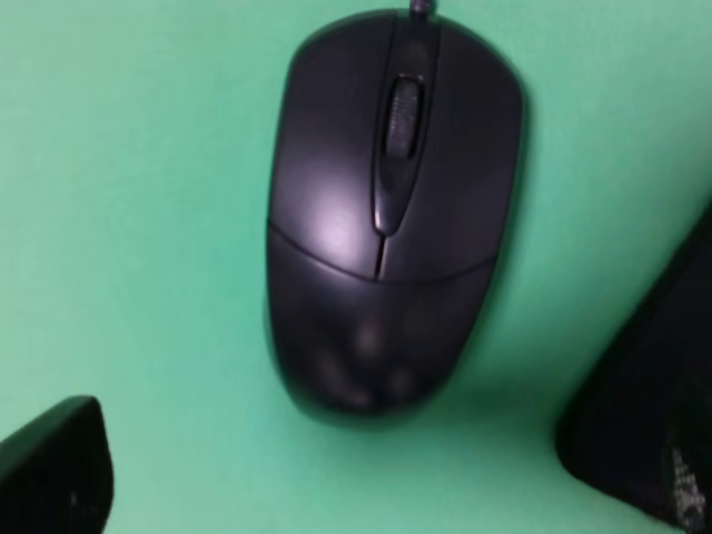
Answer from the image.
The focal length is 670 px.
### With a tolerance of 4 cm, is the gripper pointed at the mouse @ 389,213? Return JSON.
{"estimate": true}

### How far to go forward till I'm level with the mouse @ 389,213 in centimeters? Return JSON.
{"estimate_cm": 4.1}

